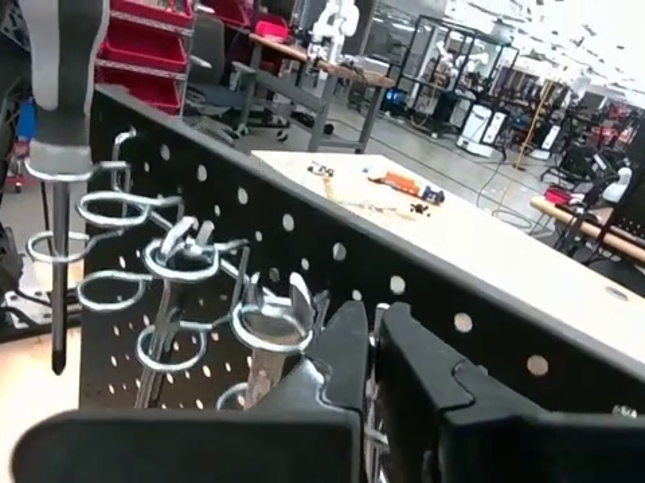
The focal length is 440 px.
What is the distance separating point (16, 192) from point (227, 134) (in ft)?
6.271

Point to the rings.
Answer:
[187, 262]

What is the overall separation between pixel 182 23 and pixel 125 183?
11.406 feet

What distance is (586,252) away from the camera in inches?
83.08

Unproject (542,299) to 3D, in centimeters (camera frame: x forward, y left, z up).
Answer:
(113.8, -58.5, -15.6)

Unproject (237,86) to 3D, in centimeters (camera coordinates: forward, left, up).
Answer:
(394.5, 77.6, 141.2)

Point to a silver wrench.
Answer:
(262, 373)

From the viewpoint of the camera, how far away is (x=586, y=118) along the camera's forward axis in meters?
4.656

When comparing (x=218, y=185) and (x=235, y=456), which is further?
(x=218, y=185)

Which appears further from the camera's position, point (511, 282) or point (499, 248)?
point (499, 248)

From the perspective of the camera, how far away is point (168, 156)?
0.202m

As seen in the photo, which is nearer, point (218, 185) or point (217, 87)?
point (218, 185)

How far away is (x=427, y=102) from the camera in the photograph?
5.288 m

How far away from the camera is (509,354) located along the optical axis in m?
0.133

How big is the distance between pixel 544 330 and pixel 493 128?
218.15 inches

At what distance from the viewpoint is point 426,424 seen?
6.3 centimetres

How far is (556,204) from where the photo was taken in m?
2.172

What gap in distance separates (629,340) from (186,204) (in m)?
1.231

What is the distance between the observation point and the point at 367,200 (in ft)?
4.612
